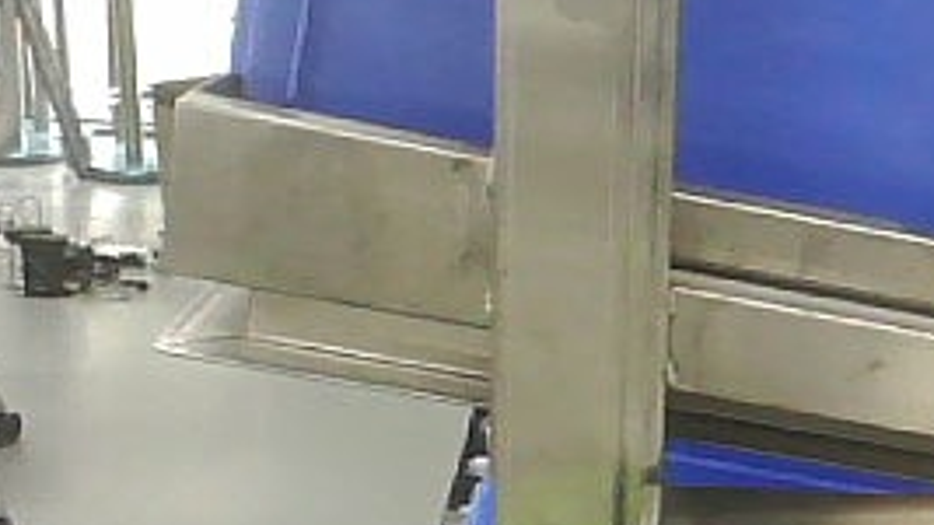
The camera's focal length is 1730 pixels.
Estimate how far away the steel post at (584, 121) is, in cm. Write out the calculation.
Real span ≈ 6.1 cm
Edge pixels: (498, 121), (673, 122)
Span in the image = sqrt((673 - 498)^2 + (122 - 121)^2) = 175 px
Depth = focal length * real span / span in the image = 1730 * 6.1 / 175 = 60.3 cm
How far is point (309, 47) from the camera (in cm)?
69.3
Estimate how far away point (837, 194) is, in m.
0.717
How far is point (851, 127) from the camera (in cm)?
70.9
